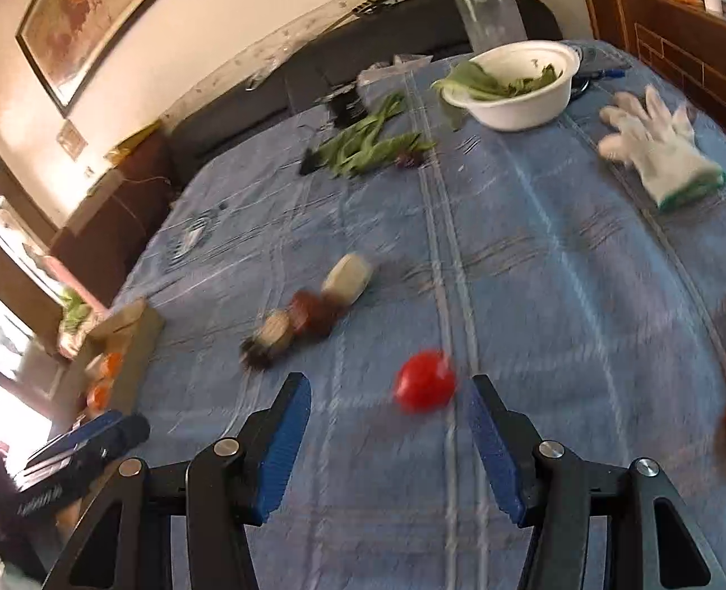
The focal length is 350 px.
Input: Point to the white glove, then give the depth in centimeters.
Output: (x=661, y=151), 16.7cm
